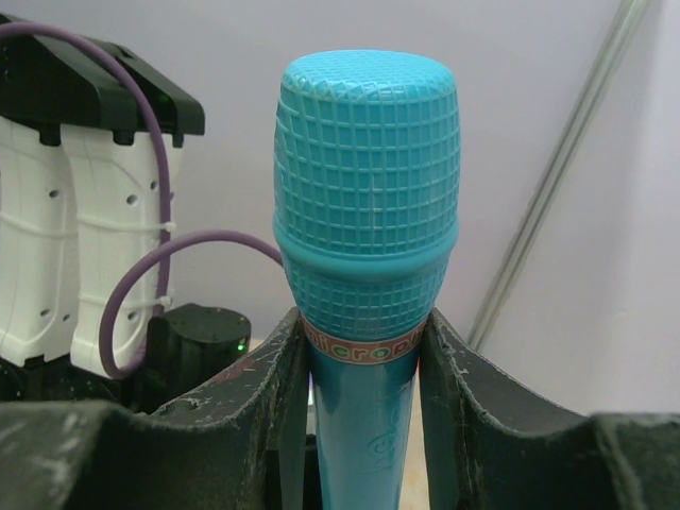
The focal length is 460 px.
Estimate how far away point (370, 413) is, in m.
0.13
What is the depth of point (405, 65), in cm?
9.3
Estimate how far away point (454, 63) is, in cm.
75.8
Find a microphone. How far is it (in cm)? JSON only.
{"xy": [368, 126], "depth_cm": 8.3}
